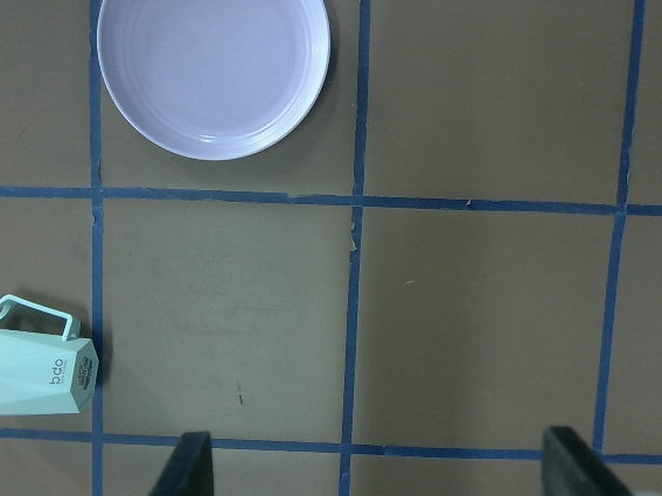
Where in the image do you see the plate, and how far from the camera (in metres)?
[213,60], 0.485 metres

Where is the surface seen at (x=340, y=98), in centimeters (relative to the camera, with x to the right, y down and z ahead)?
(0.8, -13.5, 49.0)

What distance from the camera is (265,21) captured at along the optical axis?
0.48m

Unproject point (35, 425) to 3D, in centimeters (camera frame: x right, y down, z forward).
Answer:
(-28.8, 17.3, 52.8)

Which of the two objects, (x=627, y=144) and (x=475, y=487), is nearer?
(x=627, y=144)

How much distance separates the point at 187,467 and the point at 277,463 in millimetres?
432

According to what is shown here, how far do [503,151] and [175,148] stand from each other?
29.4 centimetres

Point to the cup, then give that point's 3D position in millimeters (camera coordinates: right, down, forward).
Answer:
(19, 375), at (-260, 106, 452)

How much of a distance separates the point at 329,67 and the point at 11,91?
293 mm

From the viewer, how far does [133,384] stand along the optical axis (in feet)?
1.71

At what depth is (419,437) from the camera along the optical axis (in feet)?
1.71

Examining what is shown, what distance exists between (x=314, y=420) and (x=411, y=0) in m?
0.40

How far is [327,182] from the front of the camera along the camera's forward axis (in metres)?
0.50

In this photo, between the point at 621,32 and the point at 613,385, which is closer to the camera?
the point at 621,32

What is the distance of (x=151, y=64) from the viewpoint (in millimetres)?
484

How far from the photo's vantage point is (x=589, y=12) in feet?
1.56

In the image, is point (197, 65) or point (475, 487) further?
point (475, 487)

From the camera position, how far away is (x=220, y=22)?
1.583 ft

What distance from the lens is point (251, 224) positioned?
19.83 inches
